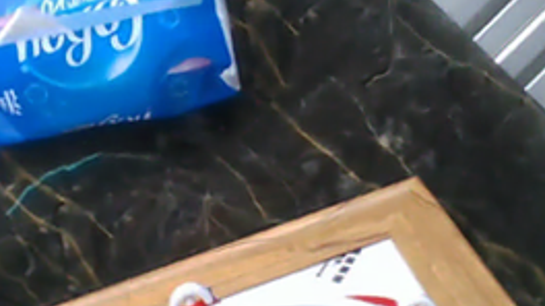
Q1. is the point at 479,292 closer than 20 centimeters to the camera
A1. no

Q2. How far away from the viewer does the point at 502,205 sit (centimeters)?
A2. approx. 51.6 centimeters

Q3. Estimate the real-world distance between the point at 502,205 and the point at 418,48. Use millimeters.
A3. approx. 99 millimeters

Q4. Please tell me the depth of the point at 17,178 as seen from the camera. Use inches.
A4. approx. 19.1 inches

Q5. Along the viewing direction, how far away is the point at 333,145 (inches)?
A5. approx. 19.8 inches

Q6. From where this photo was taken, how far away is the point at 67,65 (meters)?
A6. approx. 0.434 meters

